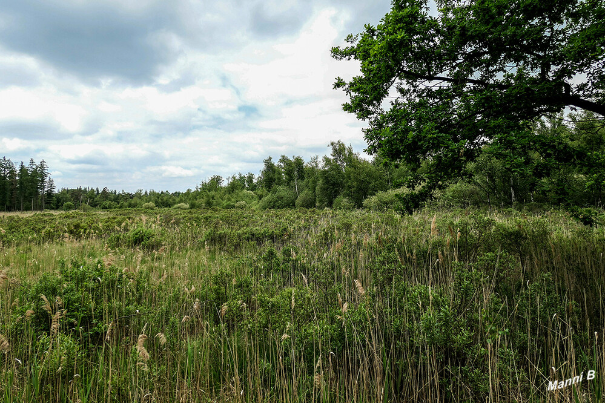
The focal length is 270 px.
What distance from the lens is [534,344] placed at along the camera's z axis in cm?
300

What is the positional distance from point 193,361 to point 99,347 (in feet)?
3.78

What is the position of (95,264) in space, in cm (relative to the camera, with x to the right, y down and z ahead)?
(-327, 100, 434)

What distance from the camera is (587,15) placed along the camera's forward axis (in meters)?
5.02

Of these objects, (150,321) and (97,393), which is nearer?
(97,393)

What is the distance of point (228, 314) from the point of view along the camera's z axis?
347 centimetres

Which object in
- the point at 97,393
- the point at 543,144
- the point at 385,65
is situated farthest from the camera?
the point at 385,65

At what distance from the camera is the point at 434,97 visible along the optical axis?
247 inches

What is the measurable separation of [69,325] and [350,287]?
386cm

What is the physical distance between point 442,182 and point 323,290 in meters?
3.74

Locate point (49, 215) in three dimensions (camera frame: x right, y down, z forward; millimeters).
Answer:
(-24970, 1347, 27094)

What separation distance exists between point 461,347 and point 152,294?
4229 millimetres

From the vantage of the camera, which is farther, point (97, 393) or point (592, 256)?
point (592, 256)

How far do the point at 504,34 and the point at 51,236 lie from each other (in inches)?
588

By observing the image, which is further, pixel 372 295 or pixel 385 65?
pixel 385 65

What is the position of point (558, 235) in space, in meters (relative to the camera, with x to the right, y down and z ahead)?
(6.31, 0.83, 6.77)

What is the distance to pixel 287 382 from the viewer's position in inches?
103

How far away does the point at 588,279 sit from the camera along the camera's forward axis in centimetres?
426

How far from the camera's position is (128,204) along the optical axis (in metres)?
67.9

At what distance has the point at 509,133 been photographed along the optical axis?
16.0 ft

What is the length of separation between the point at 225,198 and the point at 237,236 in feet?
172

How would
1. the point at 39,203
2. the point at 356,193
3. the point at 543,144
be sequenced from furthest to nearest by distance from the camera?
the point at 39,203
the point at 356,193
the point at 543,144

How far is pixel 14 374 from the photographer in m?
2.35
